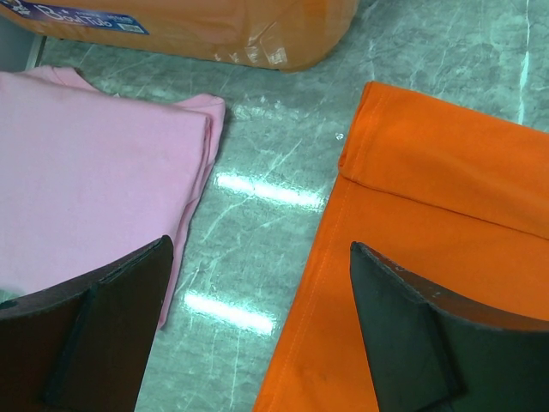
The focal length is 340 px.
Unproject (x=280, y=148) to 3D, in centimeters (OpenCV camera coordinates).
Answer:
(0.7, -5.5, 31.0)

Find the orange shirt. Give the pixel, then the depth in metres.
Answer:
[429,215], 0.284 metres

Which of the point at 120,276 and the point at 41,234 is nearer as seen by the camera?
the point at 120,276

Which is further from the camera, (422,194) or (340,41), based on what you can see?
(340,41)

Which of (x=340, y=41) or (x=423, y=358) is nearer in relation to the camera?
(x=423, y=358)

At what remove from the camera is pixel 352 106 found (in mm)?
303

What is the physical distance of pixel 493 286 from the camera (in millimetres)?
274

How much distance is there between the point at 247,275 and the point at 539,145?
0.885 ft

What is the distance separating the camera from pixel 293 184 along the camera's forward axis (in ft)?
1.003

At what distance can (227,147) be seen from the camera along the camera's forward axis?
0.317 meters

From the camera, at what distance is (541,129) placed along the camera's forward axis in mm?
279

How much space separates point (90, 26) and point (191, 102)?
0.098 meters

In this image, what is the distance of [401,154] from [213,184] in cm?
17.0

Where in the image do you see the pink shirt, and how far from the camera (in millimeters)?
[86, 172], 310 millimeters

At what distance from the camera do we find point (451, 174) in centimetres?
27.9

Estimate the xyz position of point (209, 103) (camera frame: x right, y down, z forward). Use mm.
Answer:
(-58, -95, 304)

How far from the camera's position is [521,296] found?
271mm

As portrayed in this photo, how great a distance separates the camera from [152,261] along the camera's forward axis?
0.126 m

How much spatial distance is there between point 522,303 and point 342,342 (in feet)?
0.491
